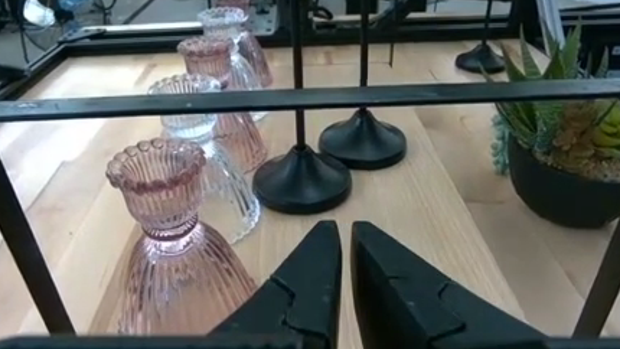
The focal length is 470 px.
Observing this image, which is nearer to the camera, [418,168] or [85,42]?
[418,168]

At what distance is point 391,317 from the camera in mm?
75

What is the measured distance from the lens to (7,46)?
9.144ft

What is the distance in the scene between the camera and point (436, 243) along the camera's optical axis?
1.132ft

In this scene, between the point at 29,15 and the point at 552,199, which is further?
the point at 29,15

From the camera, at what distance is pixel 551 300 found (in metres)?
0.300

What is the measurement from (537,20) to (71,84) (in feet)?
2.250

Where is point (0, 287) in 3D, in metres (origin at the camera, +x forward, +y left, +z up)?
(0.327, 0.219, -0.080)

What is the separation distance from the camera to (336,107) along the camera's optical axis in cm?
13.6

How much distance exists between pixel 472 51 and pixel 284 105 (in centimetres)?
59.3

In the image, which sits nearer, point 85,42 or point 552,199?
point 552,199

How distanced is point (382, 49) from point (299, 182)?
38.2 centimetres

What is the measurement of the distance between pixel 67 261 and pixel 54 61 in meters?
0.453

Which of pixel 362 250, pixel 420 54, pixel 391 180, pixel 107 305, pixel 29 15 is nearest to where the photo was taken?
pixel 362 250

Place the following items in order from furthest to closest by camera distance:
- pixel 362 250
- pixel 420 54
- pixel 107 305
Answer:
pixel 420 54, pixel 107 305, pixel 362 250

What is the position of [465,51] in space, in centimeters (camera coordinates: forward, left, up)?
(66.9, -22.3, 17.8)

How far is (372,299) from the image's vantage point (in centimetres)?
8.6

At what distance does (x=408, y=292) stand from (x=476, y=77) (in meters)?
0.579

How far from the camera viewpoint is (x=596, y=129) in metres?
0.319

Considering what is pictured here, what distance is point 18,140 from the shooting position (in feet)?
1.594

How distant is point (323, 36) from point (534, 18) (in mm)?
322

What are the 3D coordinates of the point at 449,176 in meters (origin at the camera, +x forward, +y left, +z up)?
(0.408, -0.121, -0.002)

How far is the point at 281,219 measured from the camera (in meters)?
0.367
